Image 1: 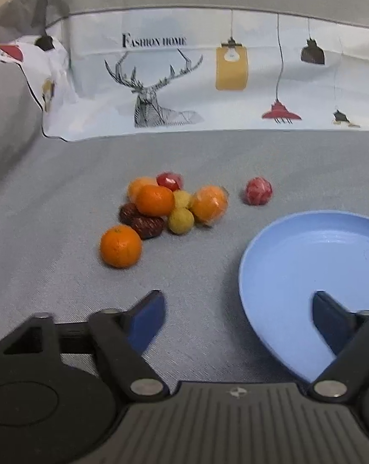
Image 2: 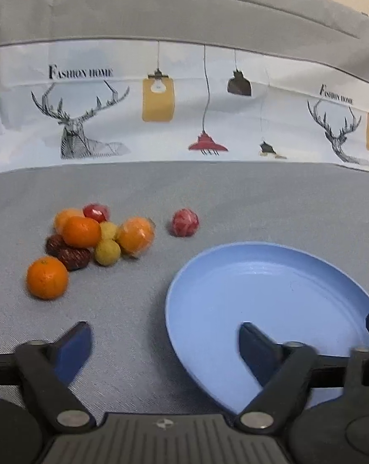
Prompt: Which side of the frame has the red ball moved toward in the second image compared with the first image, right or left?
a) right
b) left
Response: b

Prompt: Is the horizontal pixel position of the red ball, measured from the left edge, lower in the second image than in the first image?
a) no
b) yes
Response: b

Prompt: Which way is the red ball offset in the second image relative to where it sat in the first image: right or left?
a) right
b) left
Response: b

